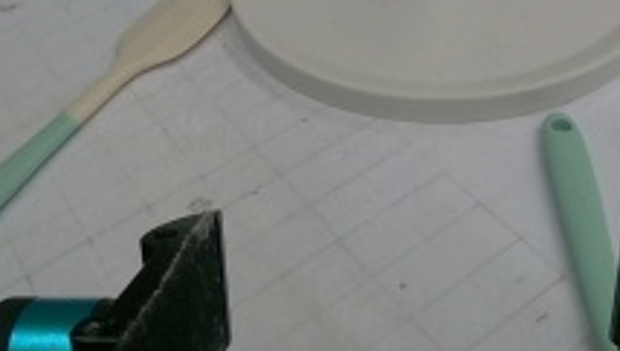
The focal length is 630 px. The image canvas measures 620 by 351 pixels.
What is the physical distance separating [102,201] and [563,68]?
0.183 meters

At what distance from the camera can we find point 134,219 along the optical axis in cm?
23.5

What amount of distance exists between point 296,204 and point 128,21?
0.154 m

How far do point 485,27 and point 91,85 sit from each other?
17.5 cm

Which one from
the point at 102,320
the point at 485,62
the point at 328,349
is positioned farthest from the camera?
the point at 485,62

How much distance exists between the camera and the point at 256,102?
268 mm

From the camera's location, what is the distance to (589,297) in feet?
0.598

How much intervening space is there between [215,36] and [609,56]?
6.84 inches

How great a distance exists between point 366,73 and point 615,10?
109 millimetres

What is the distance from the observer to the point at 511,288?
7.55 inches

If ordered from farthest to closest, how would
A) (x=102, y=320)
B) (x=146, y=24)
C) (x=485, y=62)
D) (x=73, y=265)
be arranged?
(x=146, y=24) > (x=485, y=62) > (x=73, y=265) > (x=102, y=320)

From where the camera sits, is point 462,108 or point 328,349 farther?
point 462,108

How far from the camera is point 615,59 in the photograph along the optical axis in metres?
0.242

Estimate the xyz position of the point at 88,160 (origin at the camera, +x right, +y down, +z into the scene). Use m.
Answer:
(-0.088, -0.005, 0.259)

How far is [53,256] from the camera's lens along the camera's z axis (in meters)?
0.229

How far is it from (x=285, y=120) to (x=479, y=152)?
3.09 inches

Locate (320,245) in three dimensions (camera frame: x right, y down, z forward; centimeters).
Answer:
(0.4, 2.4, 21.4)

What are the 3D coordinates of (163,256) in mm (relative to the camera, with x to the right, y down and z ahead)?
(-20, 11, 87)

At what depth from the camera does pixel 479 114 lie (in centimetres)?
24.0

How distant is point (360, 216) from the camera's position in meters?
0.220

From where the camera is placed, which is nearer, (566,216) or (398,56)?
(566,216)

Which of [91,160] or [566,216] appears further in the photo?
[91,160]

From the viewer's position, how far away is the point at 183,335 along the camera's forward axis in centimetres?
8.5
